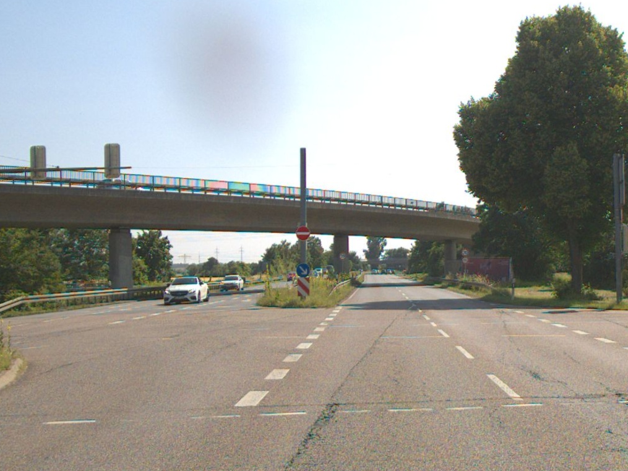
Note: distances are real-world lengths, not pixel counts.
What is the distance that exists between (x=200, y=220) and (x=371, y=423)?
6831 cm

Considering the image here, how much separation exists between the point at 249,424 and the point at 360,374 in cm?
506

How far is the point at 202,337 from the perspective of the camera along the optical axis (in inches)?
934

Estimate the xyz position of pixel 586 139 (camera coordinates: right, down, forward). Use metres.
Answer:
(13.99, -4.71, 50.43)

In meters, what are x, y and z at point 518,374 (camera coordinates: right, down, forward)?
(3.06, 1.98, 14.74)

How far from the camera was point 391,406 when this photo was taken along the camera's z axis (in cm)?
1134

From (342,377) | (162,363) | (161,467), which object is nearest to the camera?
(161,467)

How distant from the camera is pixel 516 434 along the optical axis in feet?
30.7

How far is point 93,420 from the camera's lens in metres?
10.4

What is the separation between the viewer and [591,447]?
8.61 m

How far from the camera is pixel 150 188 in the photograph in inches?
2780

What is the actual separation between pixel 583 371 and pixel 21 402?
26.6ft

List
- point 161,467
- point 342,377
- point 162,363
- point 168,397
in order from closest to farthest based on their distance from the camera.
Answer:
point 161,467 → point 168,397 → point 342,377 → point 162,363

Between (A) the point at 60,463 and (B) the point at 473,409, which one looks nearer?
(A) the point at 60,463

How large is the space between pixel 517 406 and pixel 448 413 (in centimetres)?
86

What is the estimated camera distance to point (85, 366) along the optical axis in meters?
16.7

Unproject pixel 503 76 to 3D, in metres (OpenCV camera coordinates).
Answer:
(10.64, -8.51, 55.72)

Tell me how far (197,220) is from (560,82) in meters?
35.3

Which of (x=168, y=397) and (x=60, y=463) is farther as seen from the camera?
(x=168, y=397)

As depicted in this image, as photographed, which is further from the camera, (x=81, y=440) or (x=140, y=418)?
(x=140, y=418)

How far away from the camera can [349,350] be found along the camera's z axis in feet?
64.9

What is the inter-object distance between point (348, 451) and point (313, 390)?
4.46 m

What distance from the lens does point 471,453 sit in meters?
8.36
